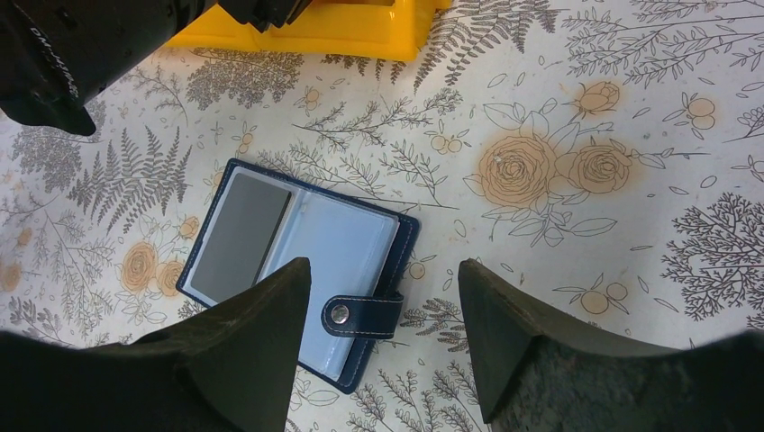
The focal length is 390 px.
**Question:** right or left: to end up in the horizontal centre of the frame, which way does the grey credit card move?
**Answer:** Right.

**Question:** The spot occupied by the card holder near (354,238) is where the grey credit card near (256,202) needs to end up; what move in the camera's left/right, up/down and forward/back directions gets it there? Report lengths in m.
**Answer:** 0.069 meters to the right, then 0.023 meters down, then 0.034 meters back.

